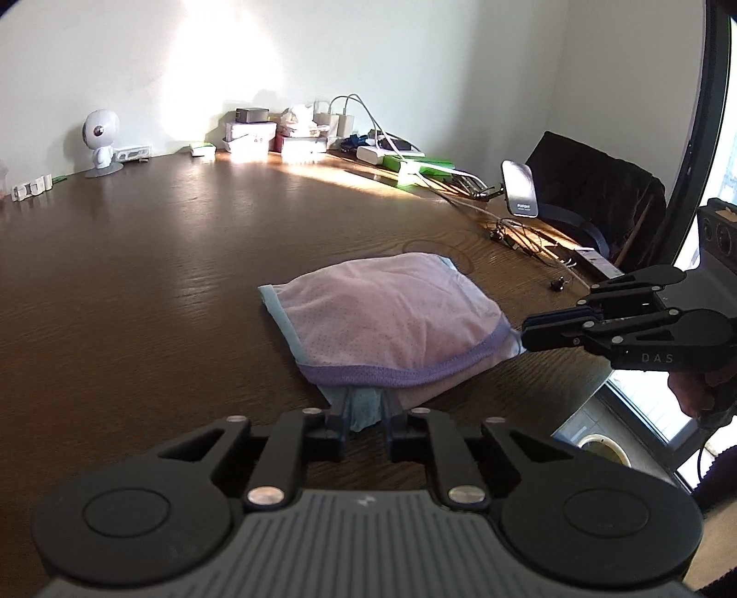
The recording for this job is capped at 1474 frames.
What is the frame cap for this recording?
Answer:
1474 frames
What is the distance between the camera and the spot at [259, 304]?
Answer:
9.5 inches.
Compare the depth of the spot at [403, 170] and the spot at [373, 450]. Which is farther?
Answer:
The spot at [403, 170].
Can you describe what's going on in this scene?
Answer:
A black gripper reaches over a dark wooden table toward a pink cloth with blue and purple edging. A second gripper, with a hand behind it, comes in from the right near the cloth. Sunlight falls on the pale wall and on the clutter of boxes and cables at the back.
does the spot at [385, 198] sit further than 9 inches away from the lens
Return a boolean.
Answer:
True
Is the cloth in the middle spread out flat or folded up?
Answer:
It is folded up into a rough, slightly rumpled bundle.
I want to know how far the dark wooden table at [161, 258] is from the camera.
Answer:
10.7 inches.
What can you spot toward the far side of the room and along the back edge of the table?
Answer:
A white round-headed camera-like device, small boxes, cables, plugs, a phone-like device and a black chair
